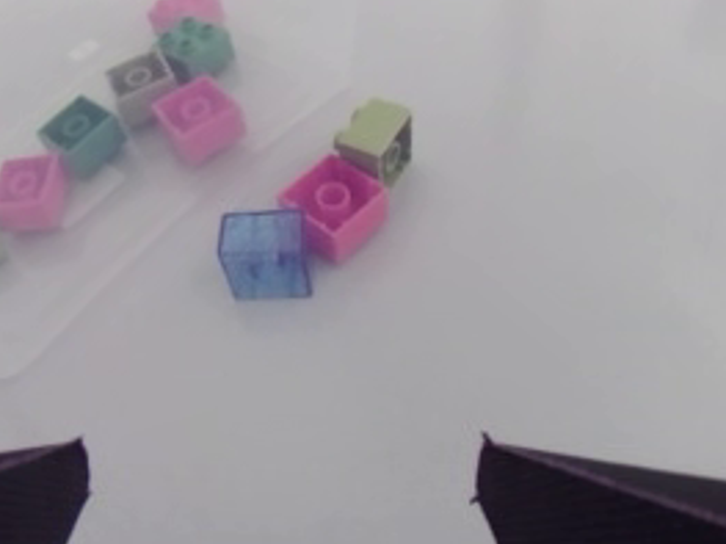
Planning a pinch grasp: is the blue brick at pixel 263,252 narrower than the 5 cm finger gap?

Yes.

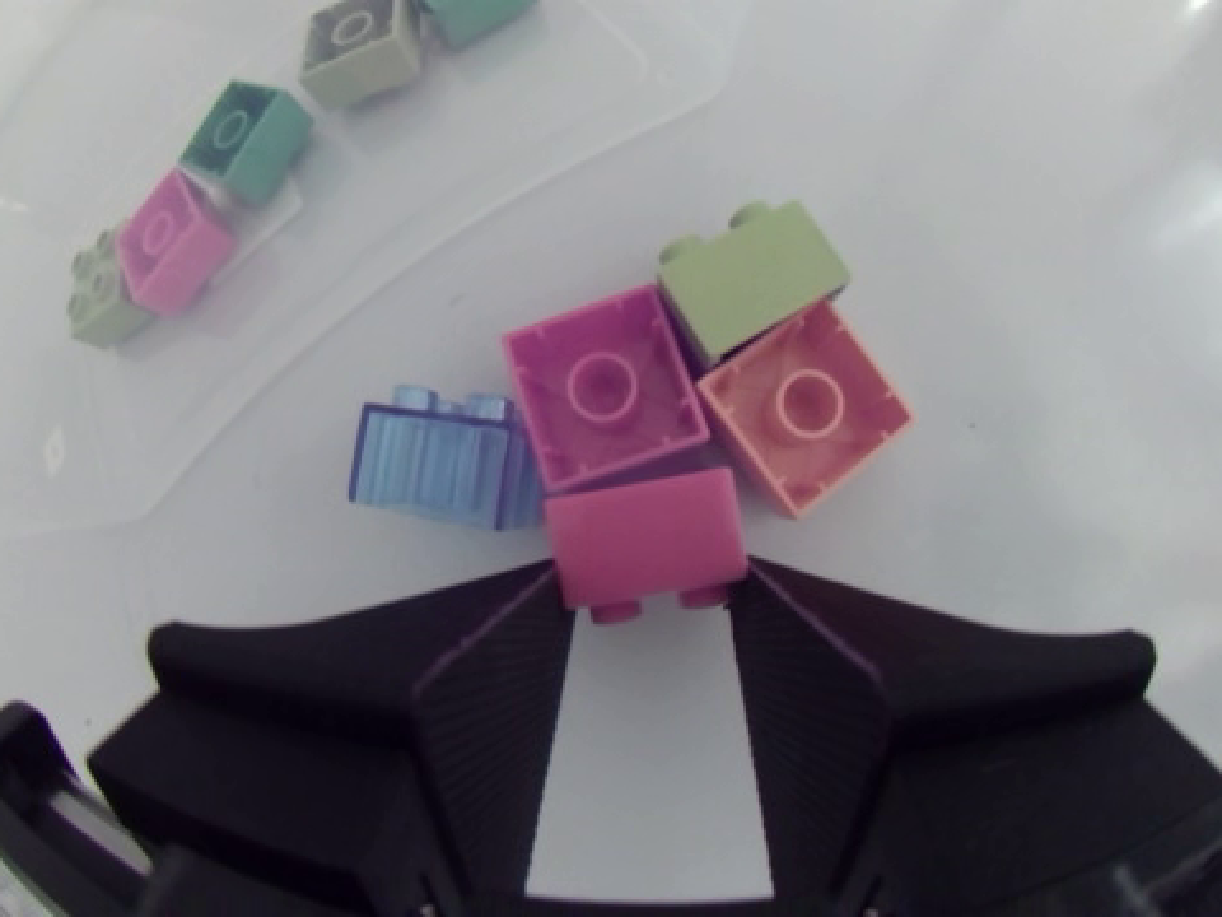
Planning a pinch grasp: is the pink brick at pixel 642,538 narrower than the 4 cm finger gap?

Yes.

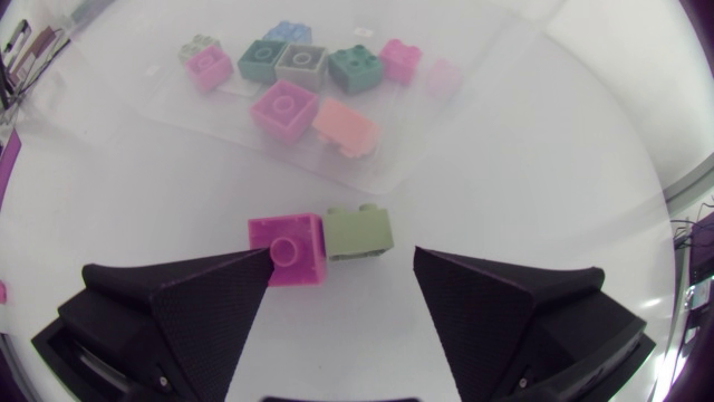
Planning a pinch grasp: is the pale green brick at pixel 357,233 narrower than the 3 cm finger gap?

Yes.

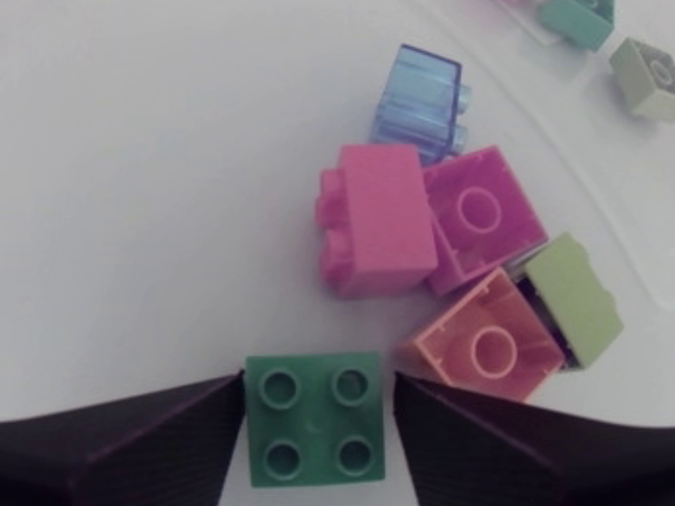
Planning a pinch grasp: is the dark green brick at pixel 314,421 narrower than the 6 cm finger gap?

Yes.

